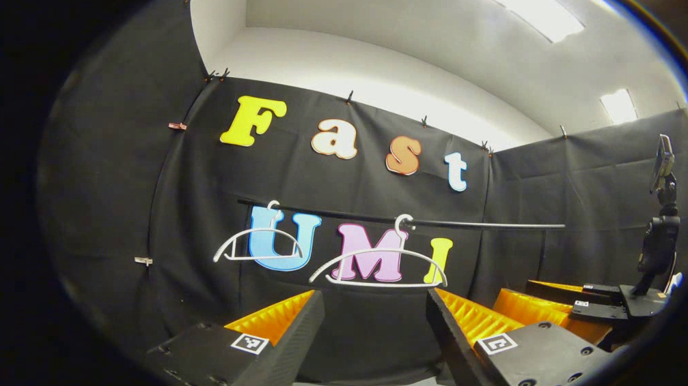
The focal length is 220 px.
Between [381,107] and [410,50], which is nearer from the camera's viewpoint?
[381,107]

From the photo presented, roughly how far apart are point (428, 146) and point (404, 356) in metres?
1.325

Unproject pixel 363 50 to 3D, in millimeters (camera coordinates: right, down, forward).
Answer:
(112, -1418, 1537)

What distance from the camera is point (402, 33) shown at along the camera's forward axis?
1.458 meters

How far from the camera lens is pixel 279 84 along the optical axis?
105.2cm

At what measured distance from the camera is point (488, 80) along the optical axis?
62.76 inches

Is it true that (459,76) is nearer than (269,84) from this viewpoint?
No

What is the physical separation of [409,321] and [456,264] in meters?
0.433

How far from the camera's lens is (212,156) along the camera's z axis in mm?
900

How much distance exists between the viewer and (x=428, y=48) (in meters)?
1.534

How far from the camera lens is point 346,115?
3.608 ft

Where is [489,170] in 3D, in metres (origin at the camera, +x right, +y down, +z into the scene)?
(0.934, -0.166, 1.182)

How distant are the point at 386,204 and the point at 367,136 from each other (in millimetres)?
415

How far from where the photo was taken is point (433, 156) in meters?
1.140

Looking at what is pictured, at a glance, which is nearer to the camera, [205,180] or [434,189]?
[205,180]

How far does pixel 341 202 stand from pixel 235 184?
49.8cm

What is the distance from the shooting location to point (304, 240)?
36.29 inches

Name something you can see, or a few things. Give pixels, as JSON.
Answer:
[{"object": "dark rail", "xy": [485, 226]}]
